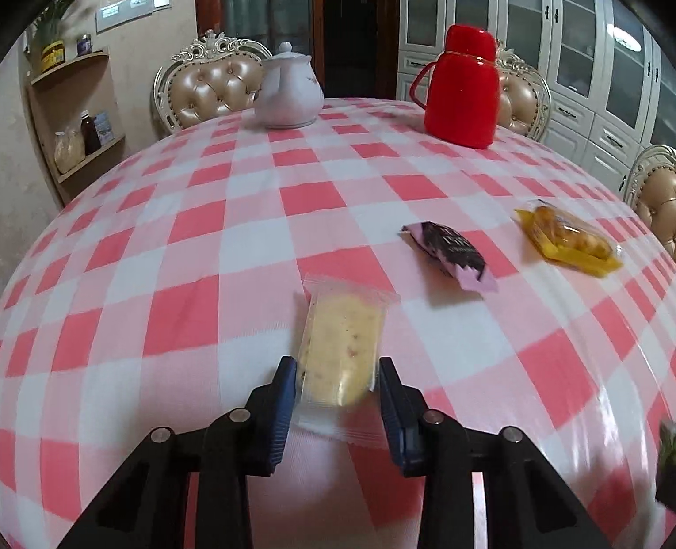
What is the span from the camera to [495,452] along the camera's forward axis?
60 mm

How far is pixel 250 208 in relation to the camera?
0.786 feet

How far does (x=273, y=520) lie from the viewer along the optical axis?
7.8 centimetres

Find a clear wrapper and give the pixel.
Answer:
(342, 343)

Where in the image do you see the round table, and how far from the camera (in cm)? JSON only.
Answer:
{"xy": [163, 262], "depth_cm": 19.1}

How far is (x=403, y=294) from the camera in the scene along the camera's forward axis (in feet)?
0.550

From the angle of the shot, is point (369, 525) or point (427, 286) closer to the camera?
point (369, 525)

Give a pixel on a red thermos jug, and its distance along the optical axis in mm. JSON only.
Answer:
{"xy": [464, 87], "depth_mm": 333}

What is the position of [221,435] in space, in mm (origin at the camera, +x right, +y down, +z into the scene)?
(-34, 46, 64)

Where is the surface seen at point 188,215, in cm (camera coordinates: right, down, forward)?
(-14.9, -6.2, 23.9)

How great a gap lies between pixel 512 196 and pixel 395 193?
160mm

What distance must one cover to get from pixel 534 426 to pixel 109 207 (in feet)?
1.643

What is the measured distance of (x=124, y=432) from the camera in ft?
0.315

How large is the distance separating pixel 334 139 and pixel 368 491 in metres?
0.420

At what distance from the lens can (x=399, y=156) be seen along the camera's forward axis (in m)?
0.336

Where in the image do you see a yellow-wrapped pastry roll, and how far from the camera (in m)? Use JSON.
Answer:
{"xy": [566, 243], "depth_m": 0.175}

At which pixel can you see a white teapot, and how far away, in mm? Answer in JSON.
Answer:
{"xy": [289, 92], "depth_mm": 364}

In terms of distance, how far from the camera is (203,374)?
0.127m

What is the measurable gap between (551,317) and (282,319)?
18.9 cm

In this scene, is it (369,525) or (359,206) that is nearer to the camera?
(369,525)

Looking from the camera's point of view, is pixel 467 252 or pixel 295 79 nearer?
pixel 467 252

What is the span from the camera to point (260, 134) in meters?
0.418
